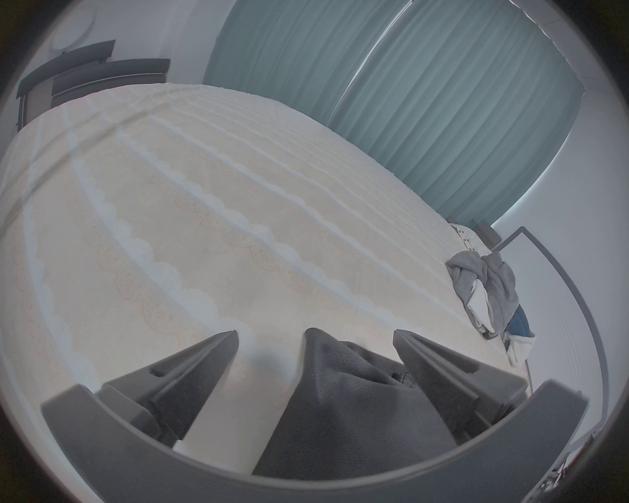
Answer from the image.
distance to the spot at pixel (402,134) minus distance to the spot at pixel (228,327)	96.8cm
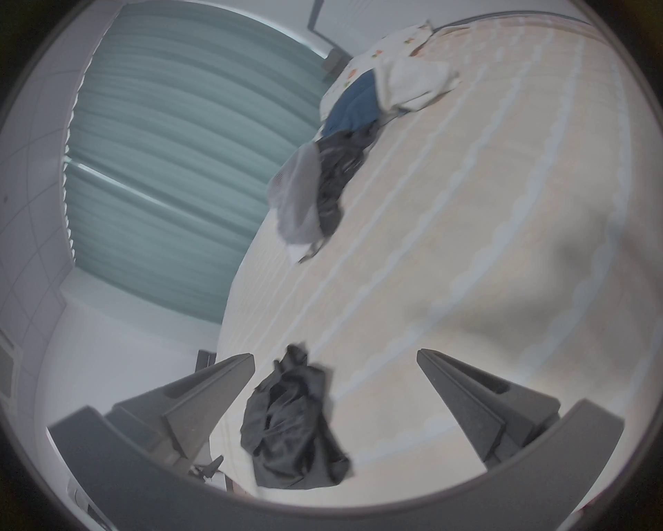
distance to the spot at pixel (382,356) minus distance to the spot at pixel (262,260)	-60.6cm
